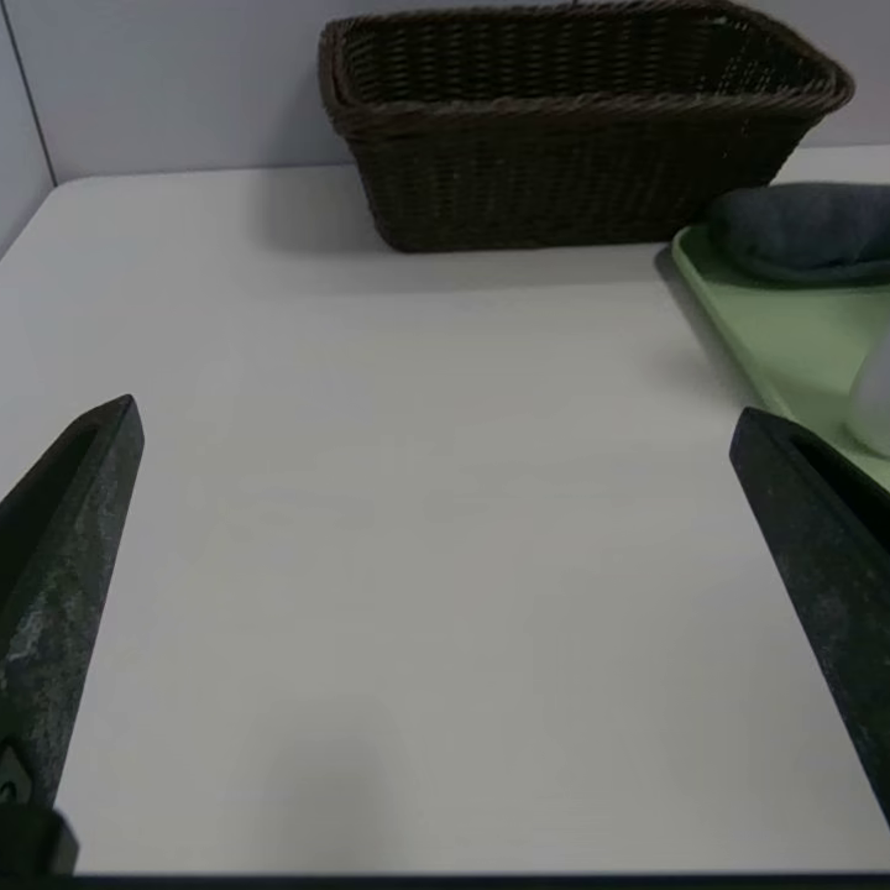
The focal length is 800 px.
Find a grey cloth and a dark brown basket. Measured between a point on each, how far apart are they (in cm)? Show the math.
Grey cloth: at (805, 233), depth: about 42.7 cm
Dark brown basket: at (548, 125), depth: about 41.8 cm
Offset in the image plane: about 15.1 cm
Depth offset = 42.7 - 41.8 = 0.9 cm
Distance = sqrt(offset in the image plane^2 + depth offset^2) = sqrt(15.1^2 + 0.9^2) = 15.1 cm
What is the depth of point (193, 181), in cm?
62.2
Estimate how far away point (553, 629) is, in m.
0.282
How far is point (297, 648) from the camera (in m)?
0.280
